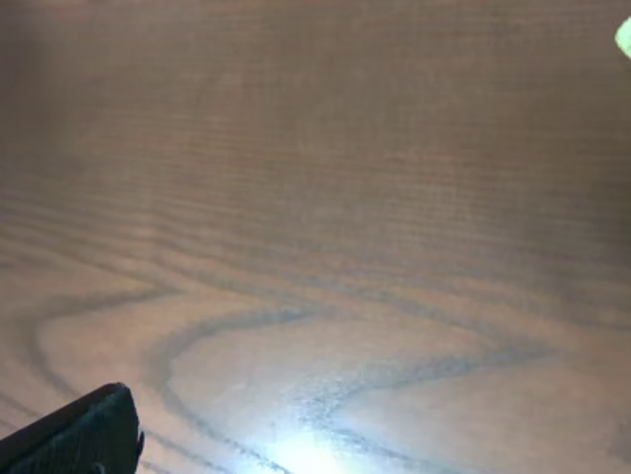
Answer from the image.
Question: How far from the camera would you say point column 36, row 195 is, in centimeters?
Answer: 34.9 centimeters

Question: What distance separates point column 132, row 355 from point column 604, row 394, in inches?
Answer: 9.3 inches

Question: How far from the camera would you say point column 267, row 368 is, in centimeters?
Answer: 26.5 centimeters

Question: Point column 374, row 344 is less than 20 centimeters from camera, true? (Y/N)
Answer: N

